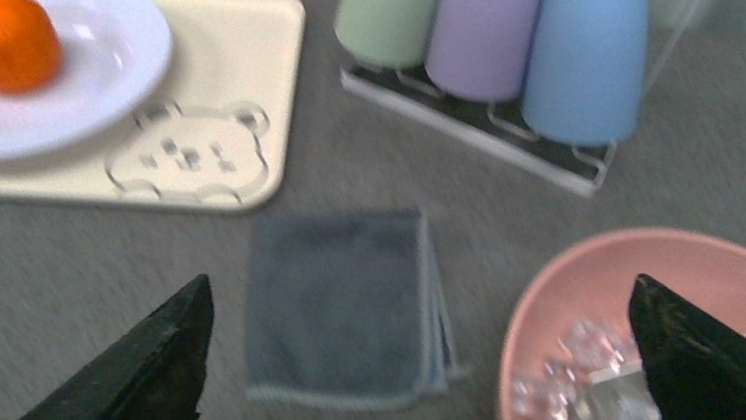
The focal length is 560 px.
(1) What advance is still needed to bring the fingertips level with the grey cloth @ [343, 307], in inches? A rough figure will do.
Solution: 7 in
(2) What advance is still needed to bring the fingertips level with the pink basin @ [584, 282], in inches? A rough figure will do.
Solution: 6 in
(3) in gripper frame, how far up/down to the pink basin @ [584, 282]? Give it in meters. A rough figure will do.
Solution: Down by 0.13 m
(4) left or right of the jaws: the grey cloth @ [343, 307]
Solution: Left
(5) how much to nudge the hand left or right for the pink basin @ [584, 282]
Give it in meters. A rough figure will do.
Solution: Right by 0.11 m
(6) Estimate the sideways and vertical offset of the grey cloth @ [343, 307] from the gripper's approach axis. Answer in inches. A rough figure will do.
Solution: Left by 1 in and down by 7 in
